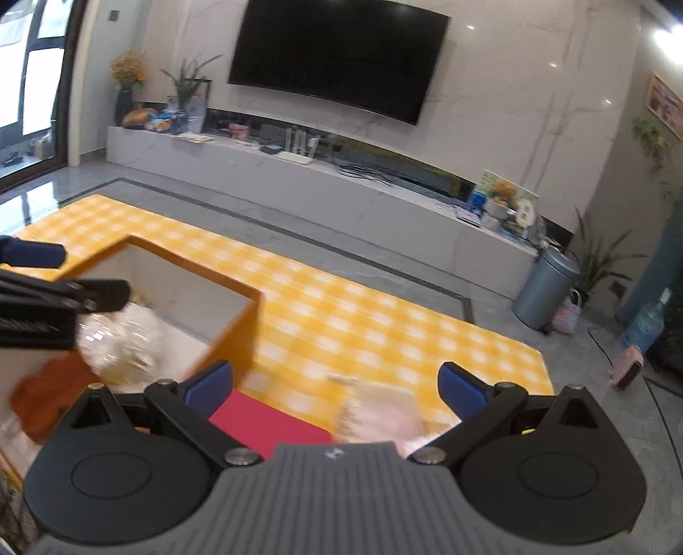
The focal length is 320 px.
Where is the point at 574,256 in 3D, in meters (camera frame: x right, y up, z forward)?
(1.524, 0.200, 1.641)

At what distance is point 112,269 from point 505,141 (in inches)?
73.87

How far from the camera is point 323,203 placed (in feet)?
5.681

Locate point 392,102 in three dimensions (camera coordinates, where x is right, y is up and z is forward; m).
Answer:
(0.297, 0.994, 1.492)

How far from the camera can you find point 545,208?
5.250 feet

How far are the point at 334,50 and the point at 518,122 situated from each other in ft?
3.635

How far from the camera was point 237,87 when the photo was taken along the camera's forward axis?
5.699 feet

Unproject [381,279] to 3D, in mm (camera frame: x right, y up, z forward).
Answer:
(205, 37, 1474)

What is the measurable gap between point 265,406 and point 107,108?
2949mm

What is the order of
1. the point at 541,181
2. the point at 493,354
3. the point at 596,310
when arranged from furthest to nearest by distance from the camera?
1. the point at 596,310
2. the point at 541,181
3. the point at 493,354

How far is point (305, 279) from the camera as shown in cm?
57.6

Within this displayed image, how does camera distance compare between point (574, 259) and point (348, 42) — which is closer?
point (348, 42)

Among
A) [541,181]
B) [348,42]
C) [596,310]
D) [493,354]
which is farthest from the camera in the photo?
[596,310]

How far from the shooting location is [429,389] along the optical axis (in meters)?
0.425

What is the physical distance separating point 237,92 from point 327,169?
0.872 m

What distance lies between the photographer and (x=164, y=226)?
60.3cm

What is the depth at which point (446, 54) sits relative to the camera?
4.417 ft

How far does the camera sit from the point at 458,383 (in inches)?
4.33

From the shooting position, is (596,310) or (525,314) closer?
(525,314)

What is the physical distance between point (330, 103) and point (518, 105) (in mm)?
1097

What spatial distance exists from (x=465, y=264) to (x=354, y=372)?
1.442 m

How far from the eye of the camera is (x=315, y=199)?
68.22 inches

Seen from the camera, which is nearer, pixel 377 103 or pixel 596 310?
pixel 377 103
